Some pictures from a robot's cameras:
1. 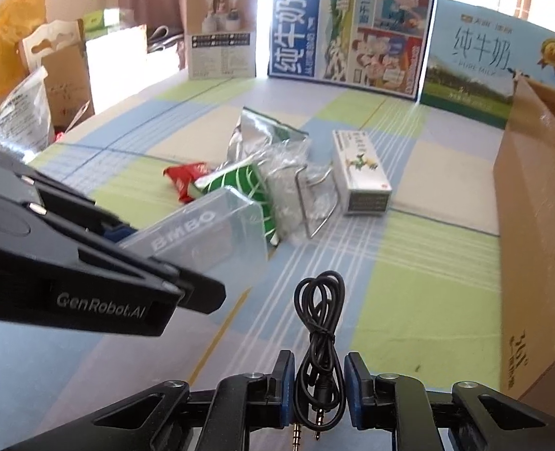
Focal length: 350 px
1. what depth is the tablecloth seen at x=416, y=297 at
I'd say 23.2 cm.
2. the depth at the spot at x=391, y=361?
19.2 cm or so.
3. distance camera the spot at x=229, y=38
It's 60.7 cm away.
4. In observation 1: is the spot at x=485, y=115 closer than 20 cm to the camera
No
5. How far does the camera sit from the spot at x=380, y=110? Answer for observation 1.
About 52.6 cm.
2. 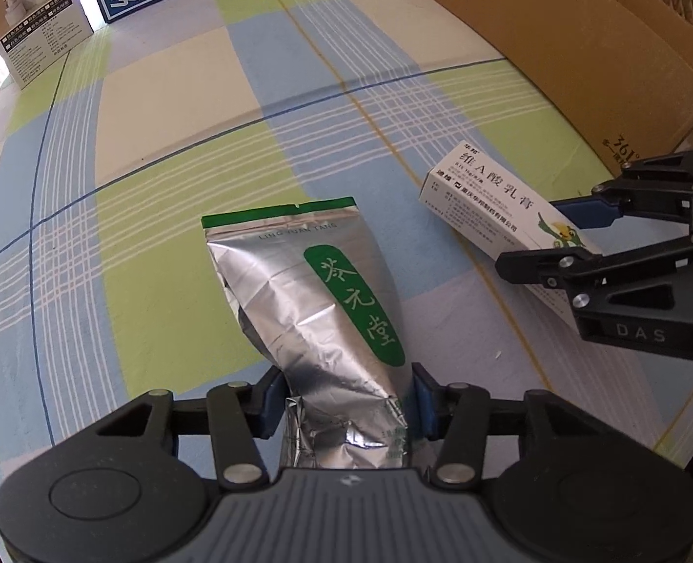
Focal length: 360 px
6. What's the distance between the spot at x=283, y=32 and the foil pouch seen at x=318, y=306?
Best guess: 31.7 cm.
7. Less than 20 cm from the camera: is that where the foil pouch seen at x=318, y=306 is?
Yes
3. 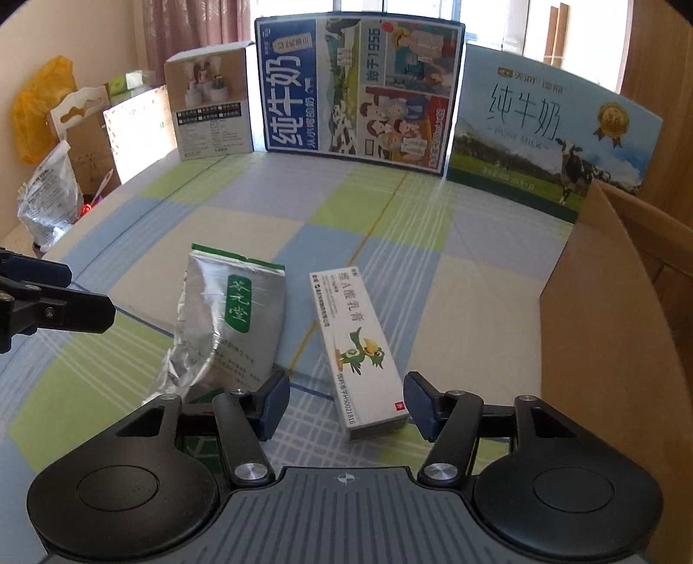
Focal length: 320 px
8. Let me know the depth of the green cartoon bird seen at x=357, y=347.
Its depth is about 20.1 cm.
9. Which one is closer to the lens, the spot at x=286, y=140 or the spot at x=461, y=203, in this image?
The spot at x=461, y=203 is nearer.
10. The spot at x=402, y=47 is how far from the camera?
Estimated at 30.4 cm.
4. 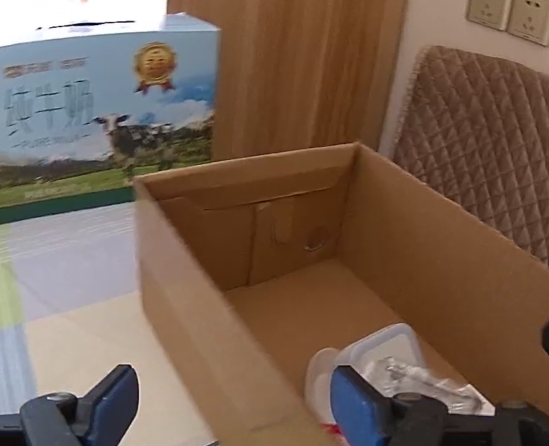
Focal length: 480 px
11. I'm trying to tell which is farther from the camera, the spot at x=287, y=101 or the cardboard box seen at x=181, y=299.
The spot at x=287, y=101 lies farther out.
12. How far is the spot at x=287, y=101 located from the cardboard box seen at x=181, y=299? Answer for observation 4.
Somewhere around 57.8 cm.
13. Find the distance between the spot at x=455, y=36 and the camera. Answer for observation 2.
It's roughly 30.7 cm from the lens.
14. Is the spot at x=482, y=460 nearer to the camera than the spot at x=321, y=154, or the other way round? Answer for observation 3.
The closer one is the spot at x=482, y=460.
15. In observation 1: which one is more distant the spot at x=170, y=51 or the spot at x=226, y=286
The spot at x=170, y=51 sits farther back.
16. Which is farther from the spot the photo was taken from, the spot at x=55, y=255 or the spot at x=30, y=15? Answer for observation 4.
I think the spot at x=30, y=15.
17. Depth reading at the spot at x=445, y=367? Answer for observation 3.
Looks like 22.1 cm.
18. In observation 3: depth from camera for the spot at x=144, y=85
That's 90.8 cm.
